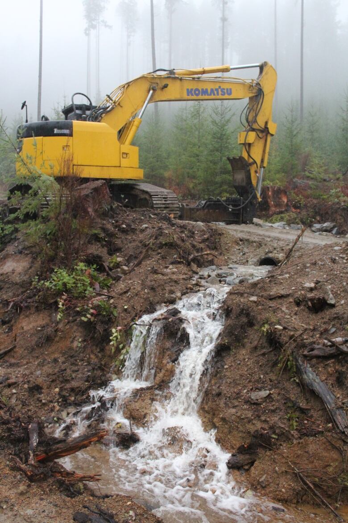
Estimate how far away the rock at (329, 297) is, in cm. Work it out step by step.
Endpoints: (326, 286), (333, 306)
Real size ≈ 26.8 cm
Size in pixels = √((333 − 326)² + (306 − 286)²) = 21 px
Focal length ≈ 460 px
Distance from the camera = focal length × real size / size in pixels = 460 × 26.8 / 21 = 587.0 cm
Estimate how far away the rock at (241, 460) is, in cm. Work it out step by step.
Endpoints: (227, 461), (255, 461)
Real size ≈ 29.6 cm
Size in pixels = 255 − 227 = 28 px
Distance from the camera = focal length × real size / size in pixels = 460 × 29.6 / 28 = 486.3 cm
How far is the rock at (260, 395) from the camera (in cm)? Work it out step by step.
Endpoints: (249, 397), (270, 393)
Real size ≈ 23.8 cm
Size in pixels = √((270 − 249)² + (397 − 393)²) = 21 px
Distance from the camera = focal length × real size / size in pixels = 460 × 23.8 / 21 = 521.3 cm
